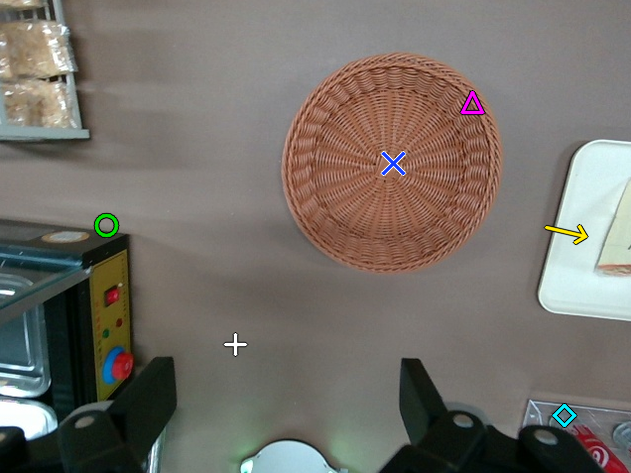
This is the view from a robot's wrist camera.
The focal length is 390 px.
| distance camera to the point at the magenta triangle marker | 0.487 metres. |
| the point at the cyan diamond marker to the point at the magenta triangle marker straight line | 0.538 metres. |
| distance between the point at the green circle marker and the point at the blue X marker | 0.469 metres. |
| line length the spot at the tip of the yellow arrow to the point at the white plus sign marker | 0.584 metres. |
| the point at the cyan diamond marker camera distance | 0.632 metres. |
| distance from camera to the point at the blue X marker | 0.553 metres. |
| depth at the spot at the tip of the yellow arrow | 0.572 metres. |
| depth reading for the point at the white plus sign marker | 0.665 metres. |
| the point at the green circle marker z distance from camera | 0.631 metres. |
